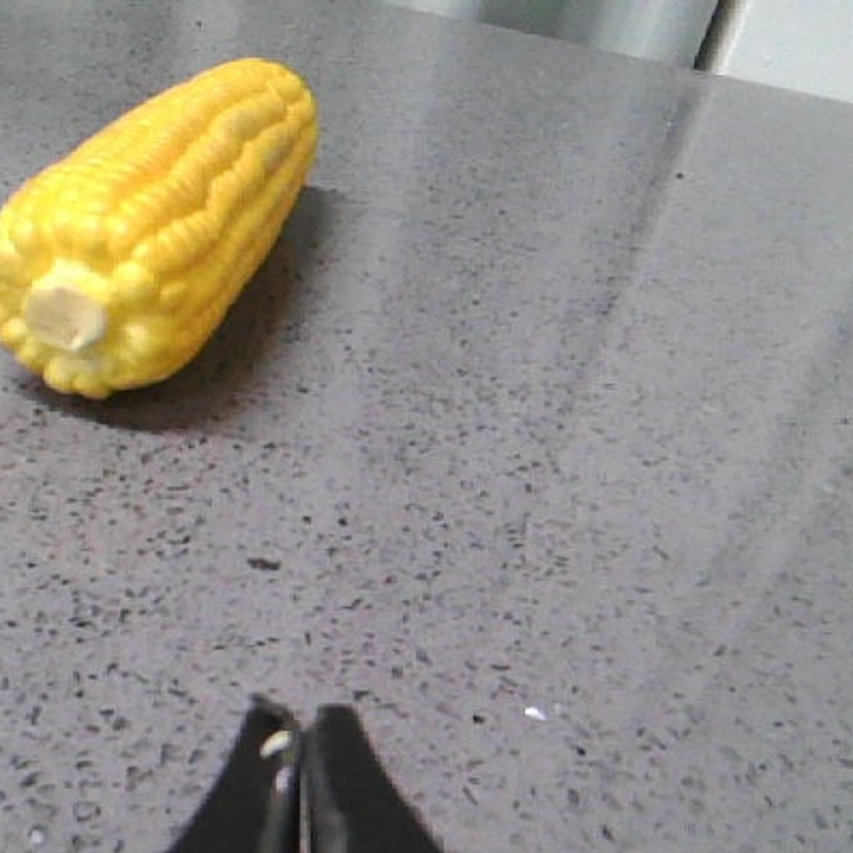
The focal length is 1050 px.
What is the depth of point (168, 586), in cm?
18.8
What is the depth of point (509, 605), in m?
0.200
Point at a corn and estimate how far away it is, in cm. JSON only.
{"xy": [116, 258], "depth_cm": 20.3}
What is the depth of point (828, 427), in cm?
28.3
